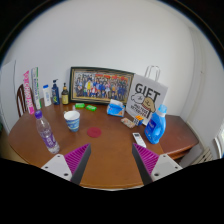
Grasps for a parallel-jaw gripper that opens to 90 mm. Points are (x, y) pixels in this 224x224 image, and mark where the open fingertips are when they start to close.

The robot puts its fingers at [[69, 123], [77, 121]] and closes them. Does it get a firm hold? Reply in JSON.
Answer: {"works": false, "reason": "too_narrow"}

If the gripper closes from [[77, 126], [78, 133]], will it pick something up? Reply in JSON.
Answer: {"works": false, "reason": "misses"}

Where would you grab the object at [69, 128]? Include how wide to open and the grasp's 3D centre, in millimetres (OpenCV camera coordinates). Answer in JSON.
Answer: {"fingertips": [[65, 124], [80, 121]], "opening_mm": 90, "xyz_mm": [-216, 62, 444]}

